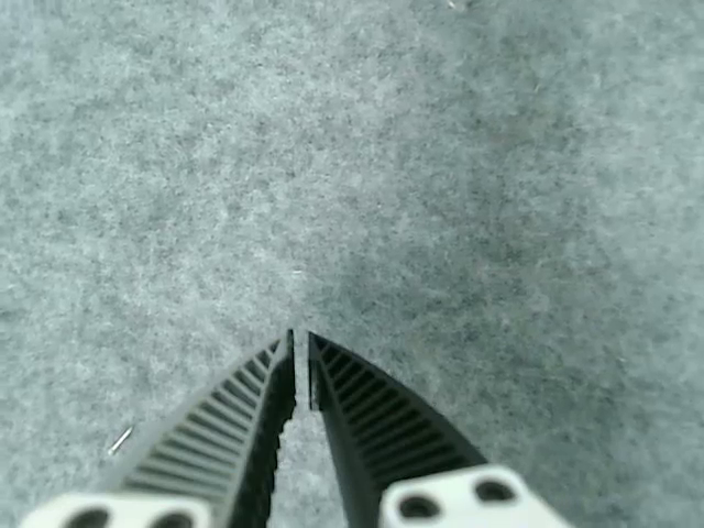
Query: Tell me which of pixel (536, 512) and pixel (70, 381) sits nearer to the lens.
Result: pixel (536, 512)
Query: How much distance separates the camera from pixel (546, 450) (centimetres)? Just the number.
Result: 15.1
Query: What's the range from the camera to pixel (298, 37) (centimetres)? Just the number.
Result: 16.1
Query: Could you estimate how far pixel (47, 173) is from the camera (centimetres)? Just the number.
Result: 15.9
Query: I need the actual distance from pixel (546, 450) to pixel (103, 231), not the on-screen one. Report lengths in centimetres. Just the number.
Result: 15.2
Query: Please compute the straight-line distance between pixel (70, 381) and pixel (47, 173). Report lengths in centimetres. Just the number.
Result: 6.6
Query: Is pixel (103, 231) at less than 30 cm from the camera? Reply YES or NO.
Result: YES.
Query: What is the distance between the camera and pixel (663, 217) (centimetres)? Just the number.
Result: 15.6
